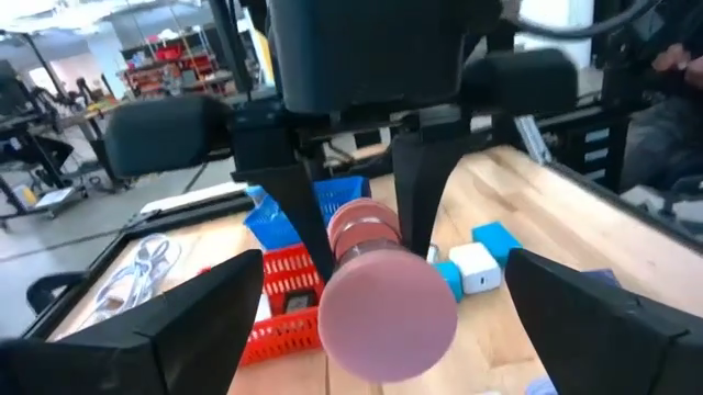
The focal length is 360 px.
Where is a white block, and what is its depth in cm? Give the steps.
Pixel: (469, 256)
Edge pixels: (466, 245), (486, 289)
Span in the image = √((486 - 466)² + (289 - 245)²) = 48 px
Real span ≈ 4.8 cm
Depth = focal length · real span / span in the image = 360 · 4.8 / 48 = 36.0 cm
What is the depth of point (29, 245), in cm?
297.3
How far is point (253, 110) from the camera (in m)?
0.14
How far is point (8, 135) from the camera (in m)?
3.20
